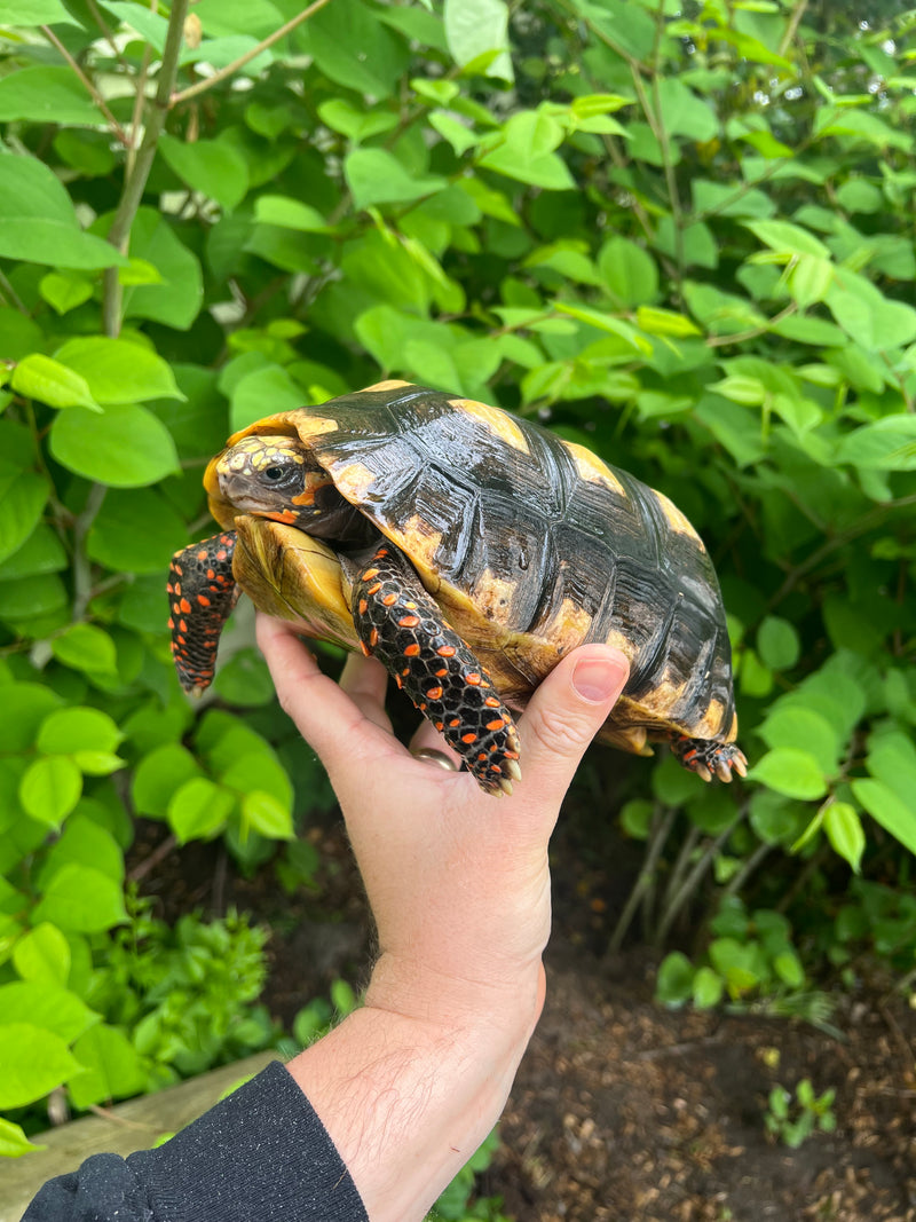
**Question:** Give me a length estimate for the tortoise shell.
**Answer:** 180mm.

